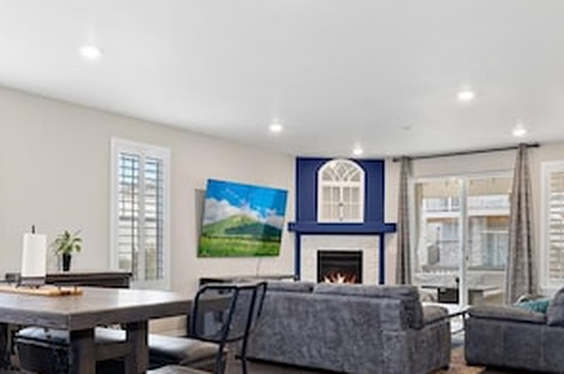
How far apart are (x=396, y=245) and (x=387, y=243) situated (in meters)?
0.17

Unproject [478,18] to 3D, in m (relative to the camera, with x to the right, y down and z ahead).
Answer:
(1.27, -1.08, 3.95)

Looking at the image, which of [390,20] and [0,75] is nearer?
[390,20]

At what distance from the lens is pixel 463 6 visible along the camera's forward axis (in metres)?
3.75

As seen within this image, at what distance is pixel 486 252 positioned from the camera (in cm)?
901

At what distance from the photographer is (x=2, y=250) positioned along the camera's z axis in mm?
5101

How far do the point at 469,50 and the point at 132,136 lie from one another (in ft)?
12.5

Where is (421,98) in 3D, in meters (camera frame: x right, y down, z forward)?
(1.39, -0.87, 5.99)

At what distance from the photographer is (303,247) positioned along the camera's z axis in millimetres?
9627

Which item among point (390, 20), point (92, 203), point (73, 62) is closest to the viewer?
point (390, 20)

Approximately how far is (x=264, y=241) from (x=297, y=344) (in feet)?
12.1

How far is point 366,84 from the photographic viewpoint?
5.49 meters

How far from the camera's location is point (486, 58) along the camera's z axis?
4.77 meters

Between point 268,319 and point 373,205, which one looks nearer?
point 268,319

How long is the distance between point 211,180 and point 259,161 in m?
1.41

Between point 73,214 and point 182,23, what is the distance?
2791mm

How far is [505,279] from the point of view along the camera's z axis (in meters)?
8.57

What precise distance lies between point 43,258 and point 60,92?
125 inches

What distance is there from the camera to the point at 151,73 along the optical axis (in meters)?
5.01

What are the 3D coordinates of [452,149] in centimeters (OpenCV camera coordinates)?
(258, -53, 900)

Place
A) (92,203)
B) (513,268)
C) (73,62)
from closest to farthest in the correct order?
(73,62), (92,203), (513,268)

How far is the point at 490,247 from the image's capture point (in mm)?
8986

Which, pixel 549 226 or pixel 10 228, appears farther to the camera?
pixel 549 226
